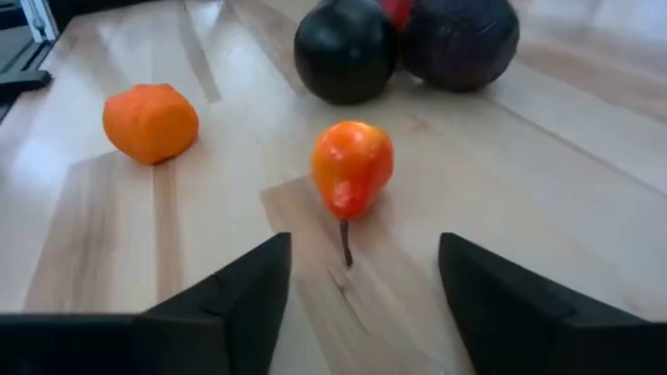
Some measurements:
Along the gripper's pointing direction, the near-black fruit at column 346, row 40 lies ahead of the fingertips by 8.3 cm.
The in-plane displacement between the gripper axis and the near-black fruit at column 346, row 40 amounts to 0.5 cm left and 6.6 cm up.
The gripper-frame move from the fingertips to the smooth orange fruit at column 149, row 118 is 9.5 cm left, 3.2 cm up and 5.9 cm forward.
